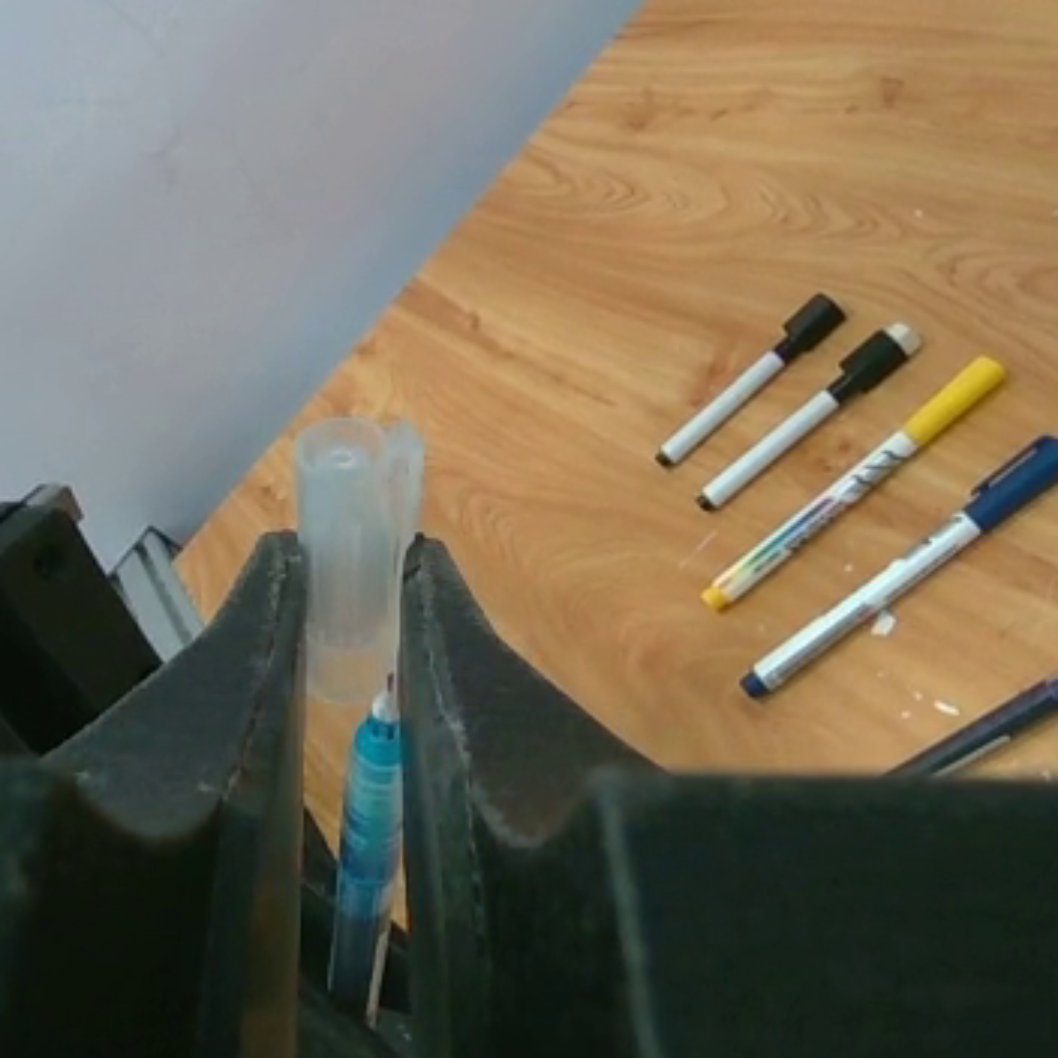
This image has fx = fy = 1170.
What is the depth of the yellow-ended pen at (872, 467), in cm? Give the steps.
Actual span ≈ 14.1 cm
Endpoints: (709, 605), (997, 363)
Span in pixels = √((997 - 709)² + (605 - 363)²) = 376 px
Depth = focal length × actual span / span in pixels = 1170 × 14.1 / 376 = 43.9 cm
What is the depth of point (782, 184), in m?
0.604
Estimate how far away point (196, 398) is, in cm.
86.8
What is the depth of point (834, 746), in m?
0.399
